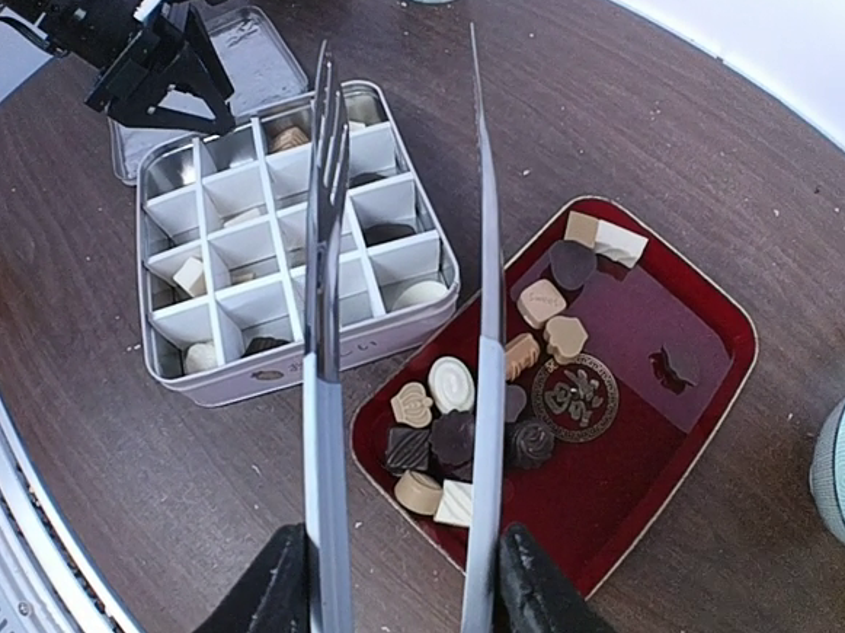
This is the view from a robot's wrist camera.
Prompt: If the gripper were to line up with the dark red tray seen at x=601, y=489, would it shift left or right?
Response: right

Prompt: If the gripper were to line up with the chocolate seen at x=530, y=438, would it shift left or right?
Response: right

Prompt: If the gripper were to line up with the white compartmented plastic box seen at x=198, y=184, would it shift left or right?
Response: left

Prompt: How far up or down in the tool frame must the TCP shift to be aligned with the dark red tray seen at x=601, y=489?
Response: down: 4.9 inches

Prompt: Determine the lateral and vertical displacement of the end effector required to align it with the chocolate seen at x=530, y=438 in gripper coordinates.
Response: right: 2.8 inches; down: 3.6 inches

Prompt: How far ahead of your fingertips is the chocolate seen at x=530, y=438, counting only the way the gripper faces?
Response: 5.3 inches

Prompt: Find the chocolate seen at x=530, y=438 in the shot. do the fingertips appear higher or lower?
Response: lower

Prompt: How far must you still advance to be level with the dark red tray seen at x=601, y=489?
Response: 4.8 inches

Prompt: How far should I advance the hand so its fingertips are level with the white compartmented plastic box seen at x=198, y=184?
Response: 9.6 inches

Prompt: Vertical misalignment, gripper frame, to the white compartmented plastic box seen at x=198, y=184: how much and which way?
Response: up: 1.0 inches

